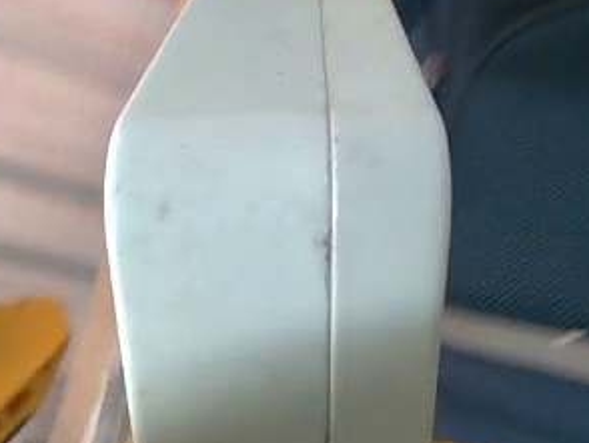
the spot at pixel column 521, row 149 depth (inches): 8.2
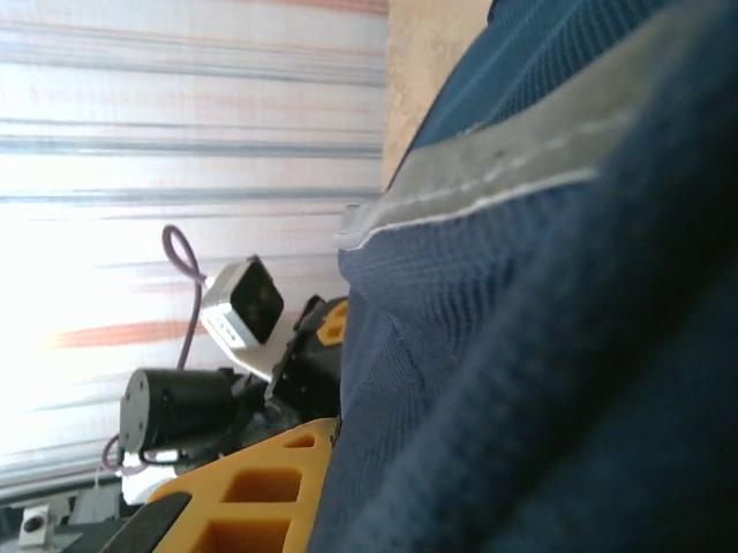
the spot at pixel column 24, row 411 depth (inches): 28.3
